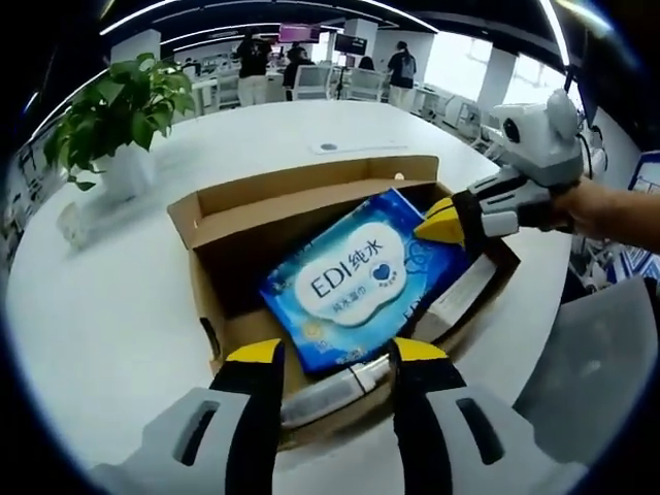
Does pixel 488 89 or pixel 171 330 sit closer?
pixel 171 330

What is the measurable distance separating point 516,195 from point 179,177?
1.785 ft

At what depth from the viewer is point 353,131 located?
1.964 ft

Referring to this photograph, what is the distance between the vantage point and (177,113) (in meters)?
1.771

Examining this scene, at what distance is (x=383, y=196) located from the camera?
21.3 cm

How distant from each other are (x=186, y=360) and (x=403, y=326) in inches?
8.55

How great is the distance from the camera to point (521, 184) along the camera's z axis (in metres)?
0.145

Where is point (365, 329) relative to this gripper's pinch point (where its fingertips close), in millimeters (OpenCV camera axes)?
(25, 19, 48)

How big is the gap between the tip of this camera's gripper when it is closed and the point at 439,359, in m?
0.064

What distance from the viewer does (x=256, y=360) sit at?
0.260 feet

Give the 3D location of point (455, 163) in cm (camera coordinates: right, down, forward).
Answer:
(35.5, -25.0, 56.2)

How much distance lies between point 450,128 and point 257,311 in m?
5.388

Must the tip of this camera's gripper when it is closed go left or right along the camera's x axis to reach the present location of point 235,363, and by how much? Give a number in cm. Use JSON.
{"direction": "left", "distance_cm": 4.0}

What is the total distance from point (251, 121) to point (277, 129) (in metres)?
0.152

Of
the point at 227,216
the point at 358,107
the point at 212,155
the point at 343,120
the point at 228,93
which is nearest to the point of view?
the point at 227,216

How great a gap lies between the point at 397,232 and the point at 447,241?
0.048m

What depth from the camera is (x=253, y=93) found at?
2.014 meters

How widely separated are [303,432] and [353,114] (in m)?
0.911

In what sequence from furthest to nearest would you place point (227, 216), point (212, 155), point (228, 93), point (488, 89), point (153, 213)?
point (488, 89), point (228, 93), point (212, 155), point (153, 213), point (227, 216)

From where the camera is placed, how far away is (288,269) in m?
0.195

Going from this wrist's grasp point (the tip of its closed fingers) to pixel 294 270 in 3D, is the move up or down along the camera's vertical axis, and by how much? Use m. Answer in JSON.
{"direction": "up", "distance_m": 0.028}

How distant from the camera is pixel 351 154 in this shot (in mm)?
477

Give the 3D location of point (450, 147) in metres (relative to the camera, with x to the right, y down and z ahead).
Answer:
(0.408, -0.357, 0.665)

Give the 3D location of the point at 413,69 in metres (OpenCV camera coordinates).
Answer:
(1.244, -2.929, 2.591)

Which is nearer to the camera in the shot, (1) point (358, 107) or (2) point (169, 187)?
(2) point (169, 187)

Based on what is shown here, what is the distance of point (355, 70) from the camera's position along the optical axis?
242.0 cm
